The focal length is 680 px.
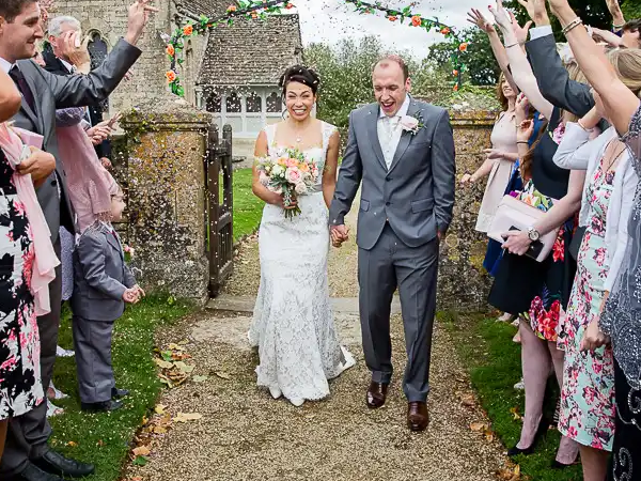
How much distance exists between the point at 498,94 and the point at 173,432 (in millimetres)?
3986

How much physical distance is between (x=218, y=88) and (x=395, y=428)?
106 feet

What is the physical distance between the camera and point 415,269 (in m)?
5.03

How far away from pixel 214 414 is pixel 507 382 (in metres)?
2.37

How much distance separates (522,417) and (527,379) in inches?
25.8

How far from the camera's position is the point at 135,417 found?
16.4ft

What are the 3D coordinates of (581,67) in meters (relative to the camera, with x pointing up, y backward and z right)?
(0.71, -2.71, 1.07)

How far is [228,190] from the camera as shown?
8.76 meters

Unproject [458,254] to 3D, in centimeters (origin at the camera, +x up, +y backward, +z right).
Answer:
(-16, -764, 157)

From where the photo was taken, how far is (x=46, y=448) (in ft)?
13.8

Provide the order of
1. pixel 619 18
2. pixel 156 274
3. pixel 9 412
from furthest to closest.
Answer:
pixel 156 274 > pixel 619 18 > pixel 9 412

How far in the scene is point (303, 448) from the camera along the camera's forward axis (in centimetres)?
471

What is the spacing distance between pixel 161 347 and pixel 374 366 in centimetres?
224

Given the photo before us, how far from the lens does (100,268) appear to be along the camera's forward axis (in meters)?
4.97

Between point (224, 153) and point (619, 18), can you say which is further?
point (224, 153)

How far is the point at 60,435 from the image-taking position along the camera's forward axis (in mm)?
4677

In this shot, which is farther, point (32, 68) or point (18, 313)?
point (32, 68)

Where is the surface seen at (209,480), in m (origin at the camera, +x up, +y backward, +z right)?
(-1.46, -4.29, -0.67)

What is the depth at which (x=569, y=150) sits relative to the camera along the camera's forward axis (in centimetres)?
374

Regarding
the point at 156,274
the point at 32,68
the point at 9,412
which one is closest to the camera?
the point at 9,412

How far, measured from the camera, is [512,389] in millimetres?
5478

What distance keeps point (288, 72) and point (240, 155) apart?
25478 mm

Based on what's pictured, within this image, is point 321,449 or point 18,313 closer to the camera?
point 18,313
